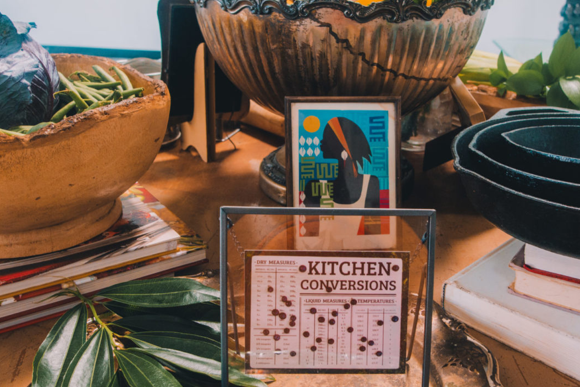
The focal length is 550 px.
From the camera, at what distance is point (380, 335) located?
397mm

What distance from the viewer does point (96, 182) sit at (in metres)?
0.51

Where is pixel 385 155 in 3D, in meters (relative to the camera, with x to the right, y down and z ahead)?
(0.10, -0.04, 0.56)

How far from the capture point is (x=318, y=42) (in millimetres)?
590

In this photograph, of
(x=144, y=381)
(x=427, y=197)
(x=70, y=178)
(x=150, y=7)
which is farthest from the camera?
(x=150, y=7)

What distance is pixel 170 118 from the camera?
2.86 ft

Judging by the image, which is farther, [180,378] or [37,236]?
[37,236]

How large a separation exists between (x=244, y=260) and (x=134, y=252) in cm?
21

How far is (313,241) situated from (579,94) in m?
0.62

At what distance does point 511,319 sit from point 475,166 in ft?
0.47

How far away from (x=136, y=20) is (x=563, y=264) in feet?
13.3

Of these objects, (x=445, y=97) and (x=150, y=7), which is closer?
(x=445, y=97)

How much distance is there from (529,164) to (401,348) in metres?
0.18

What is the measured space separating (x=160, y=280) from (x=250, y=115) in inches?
23.1

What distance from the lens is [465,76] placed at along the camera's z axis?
999 millimetres

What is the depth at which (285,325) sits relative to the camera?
1.31 ft

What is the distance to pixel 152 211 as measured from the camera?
63 cm

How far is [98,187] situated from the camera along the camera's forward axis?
514 millimetres

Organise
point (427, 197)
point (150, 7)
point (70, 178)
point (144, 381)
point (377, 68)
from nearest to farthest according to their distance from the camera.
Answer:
point (144, 381) → point (70, 178) → point (377, 68) → point (427, 197) → point (150, 7)

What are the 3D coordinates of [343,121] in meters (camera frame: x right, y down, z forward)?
(0.06, -0.07, 0.55)

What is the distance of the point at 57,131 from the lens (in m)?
0.46

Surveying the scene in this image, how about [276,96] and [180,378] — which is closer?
[180,378]

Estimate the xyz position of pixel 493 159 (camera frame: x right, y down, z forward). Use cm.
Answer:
(17, -3, 46)
